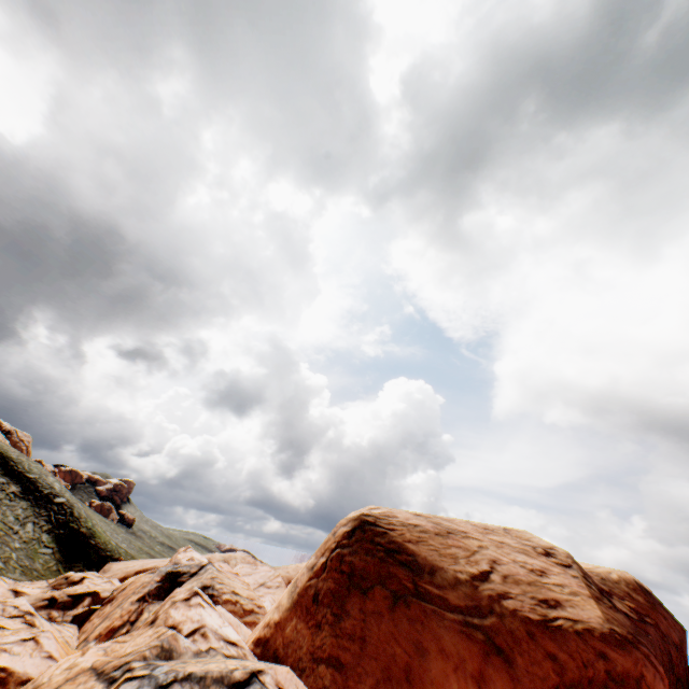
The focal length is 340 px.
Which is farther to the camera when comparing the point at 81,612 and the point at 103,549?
the point at 103,549

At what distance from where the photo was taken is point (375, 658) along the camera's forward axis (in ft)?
27.7

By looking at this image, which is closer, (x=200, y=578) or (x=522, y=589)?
(x=522, y=589)

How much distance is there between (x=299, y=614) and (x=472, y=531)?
23.5 feet

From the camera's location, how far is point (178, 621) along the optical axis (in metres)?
11.0

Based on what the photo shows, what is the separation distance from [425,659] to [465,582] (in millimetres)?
2249

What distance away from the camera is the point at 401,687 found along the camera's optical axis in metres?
7.89

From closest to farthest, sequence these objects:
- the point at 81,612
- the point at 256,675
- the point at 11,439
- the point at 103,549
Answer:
the point at 256,675
the point at 81,612
the point at 103,549
the point at 11,439

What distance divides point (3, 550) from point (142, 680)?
1449 inches

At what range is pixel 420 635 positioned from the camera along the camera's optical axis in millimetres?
8406

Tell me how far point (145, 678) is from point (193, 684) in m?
1.06

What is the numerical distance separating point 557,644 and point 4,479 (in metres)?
52.5

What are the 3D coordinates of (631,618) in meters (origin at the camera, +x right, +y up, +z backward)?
(11.52, -11.00, -13.83)

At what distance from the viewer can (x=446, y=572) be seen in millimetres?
9836

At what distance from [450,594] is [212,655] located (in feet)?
22.2

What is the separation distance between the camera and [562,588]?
1040 centimetres

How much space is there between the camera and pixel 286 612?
10.7 metres

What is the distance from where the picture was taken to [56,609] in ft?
68.8

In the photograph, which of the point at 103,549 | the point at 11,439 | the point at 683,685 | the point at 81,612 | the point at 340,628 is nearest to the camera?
the point at 340,628

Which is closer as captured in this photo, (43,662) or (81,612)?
(43,662)

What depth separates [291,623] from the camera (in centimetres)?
1034

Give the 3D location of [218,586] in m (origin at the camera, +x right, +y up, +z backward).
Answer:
(-6.84, -13.07, -18.62)

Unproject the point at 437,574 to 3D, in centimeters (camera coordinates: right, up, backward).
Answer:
(264, -652, -977)
